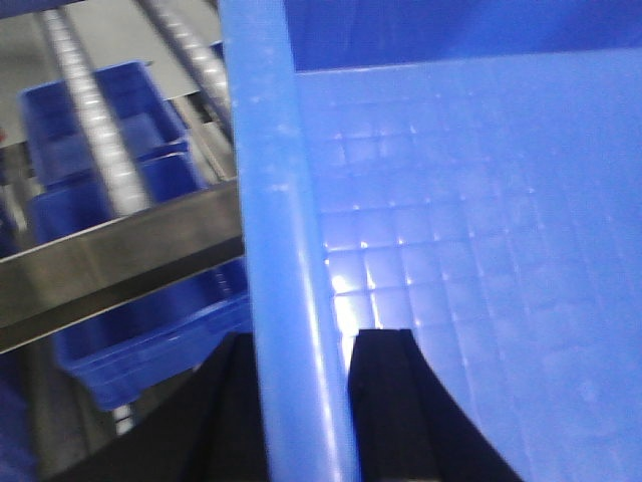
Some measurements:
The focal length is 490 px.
Find out if pixel (269, 263) is farther than 48 mm from the camera
Answer yes or no.
=> yes
Depth of pixel (305, 111) from the viewer (millimetres)?
=> 293
Is the camera more than 200 mm away from pixel (380, 340)? Answer yes or no.
=> no
Let me know how far beyond pixel (464, 317) pixel (116, 357) sits along the viewing direction. Report lengths in millimetres.
=> 496
What's the camera's distance to pixel (124, 265) (millimetres)?
=> 406
